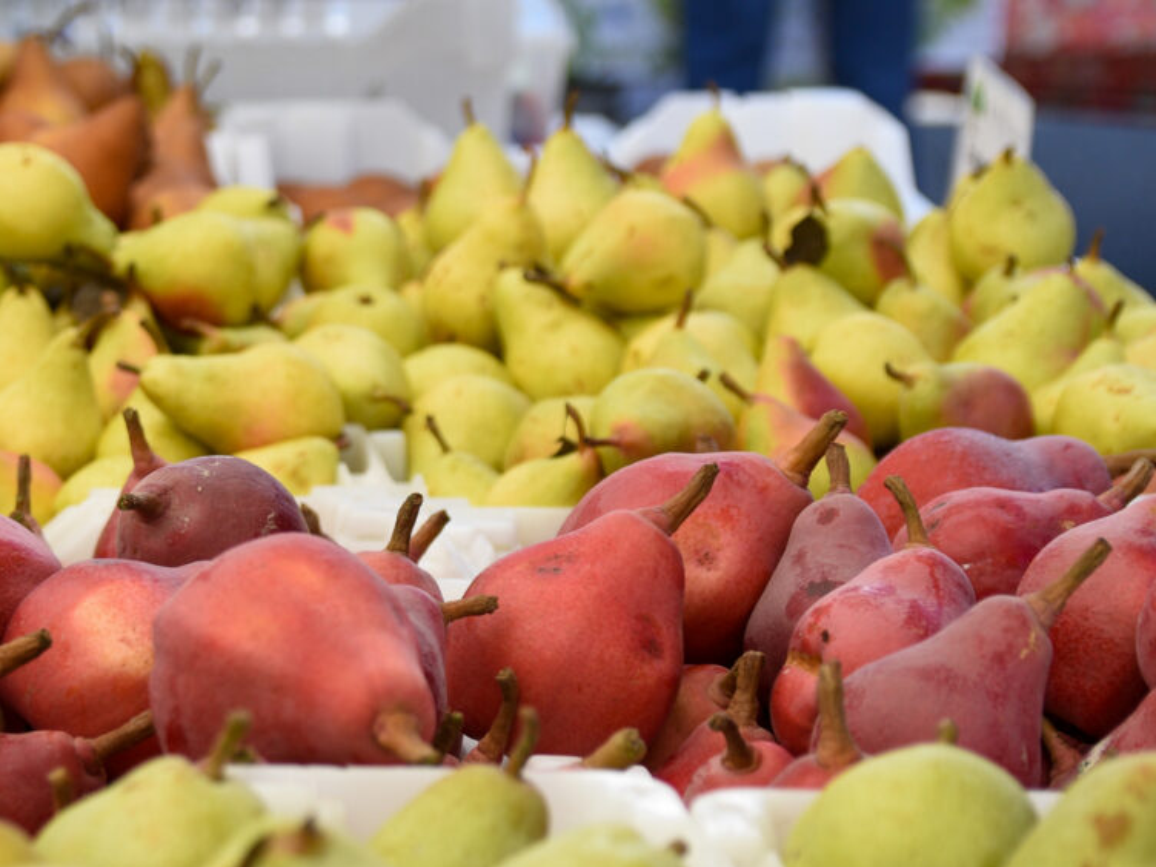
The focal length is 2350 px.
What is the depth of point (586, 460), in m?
1.074
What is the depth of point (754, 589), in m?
0.878
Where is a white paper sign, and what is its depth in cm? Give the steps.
Position in the image: (992, 119)
Edges: (953, 185), (1001, 69)
Span in pixels = sqrt((1001 - 953)**2 + (185 - 69)**2) = 126 px
True span ~ 9.0 cm
Distance from the camera = focal length * true span / span in pixels = 2350 * 9.0 / 126 = 167.9 cm
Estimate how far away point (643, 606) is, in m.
0.821
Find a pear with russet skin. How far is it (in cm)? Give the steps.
Position in the image: (552, 337)
Edges: (495, 280), (601, 388)
Span in pixels = sqrt((601 - 495)**2 + (388 - 280)**2) = 151 px
True span ~ 8.3 cm
Distance from the camera = focal length * true span / span in pixels = 2350 * 8.3 / 151 = 129.2 cm
